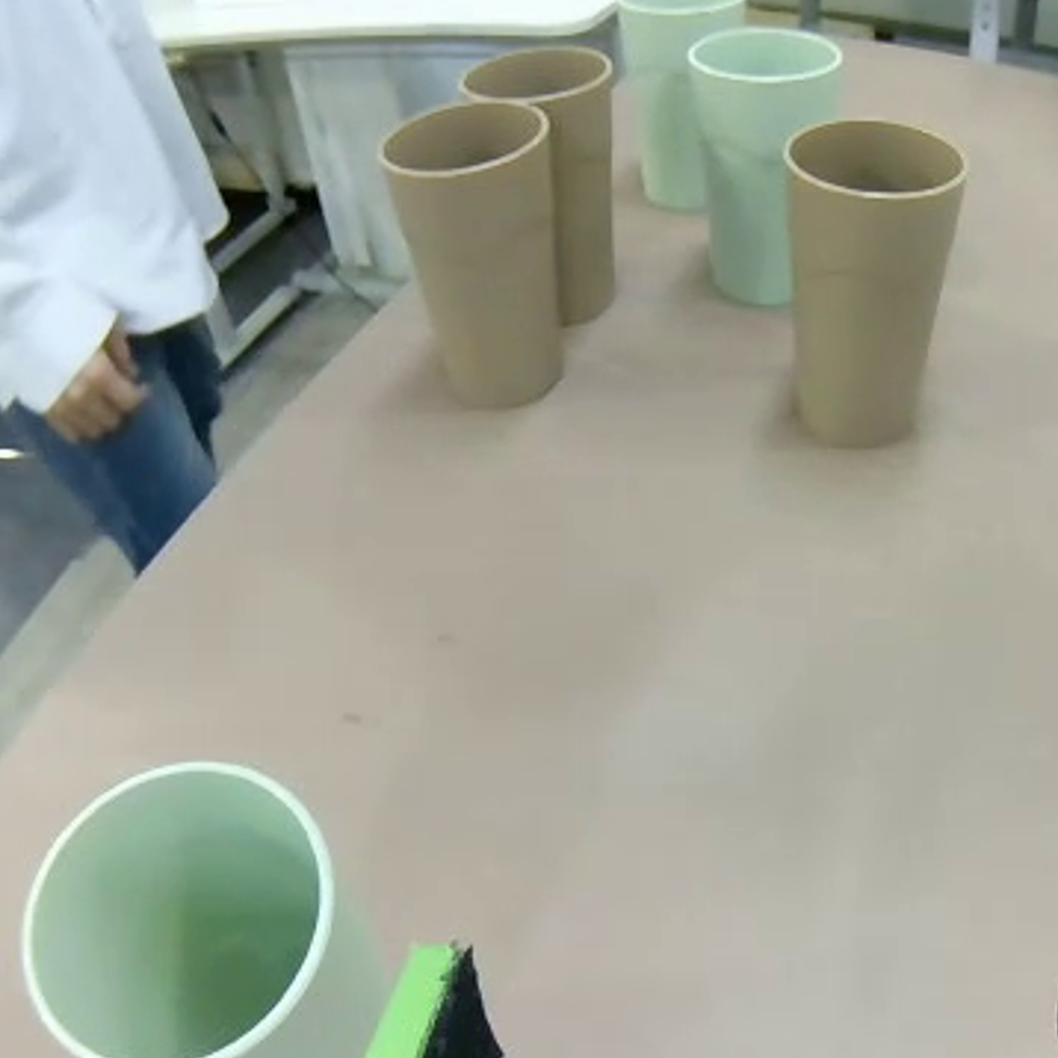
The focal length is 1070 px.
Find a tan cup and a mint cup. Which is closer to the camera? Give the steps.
Tan cup: pixel (849, 329), depth ~ 50.4 cm
Mint cup: pixel (666, 13), depth ~ 61.7 cm
Depths: 50.4 < 61.7
Closer: tan cup
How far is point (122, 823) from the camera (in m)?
0.263
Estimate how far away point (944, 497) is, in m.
0.543
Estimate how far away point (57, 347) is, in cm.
69.3
